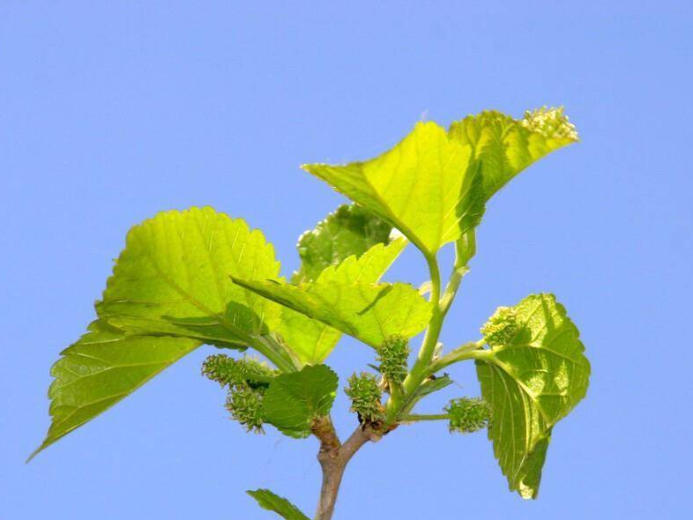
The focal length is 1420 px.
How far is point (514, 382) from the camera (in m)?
0.287
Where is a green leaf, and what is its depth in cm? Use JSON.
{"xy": [532, 387], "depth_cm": 28.4}
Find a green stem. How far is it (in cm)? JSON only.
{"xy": [426, 343], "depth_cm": 27.9}
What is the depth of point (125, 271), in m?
0.260
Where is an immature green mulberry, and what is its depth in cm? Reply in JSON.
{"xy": [236, 372], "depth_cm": 28.0}
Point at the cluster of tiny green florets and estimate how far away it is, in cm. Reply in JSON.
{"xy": [241, 386], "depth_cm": 28.1}
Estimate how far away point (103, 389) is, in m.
0.288
